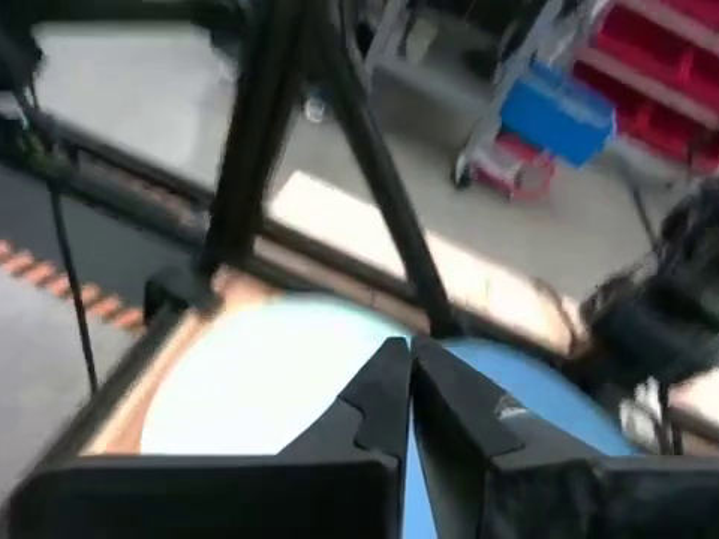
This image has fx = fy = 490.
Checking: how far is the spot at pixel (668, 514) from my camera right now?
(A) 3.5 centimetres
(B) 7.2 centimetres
A
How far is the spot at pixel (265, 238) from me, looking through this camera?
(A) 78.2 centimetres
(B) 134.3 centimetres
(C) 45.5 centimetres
C
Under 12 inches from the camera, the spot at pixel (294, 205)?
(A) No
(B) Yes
A
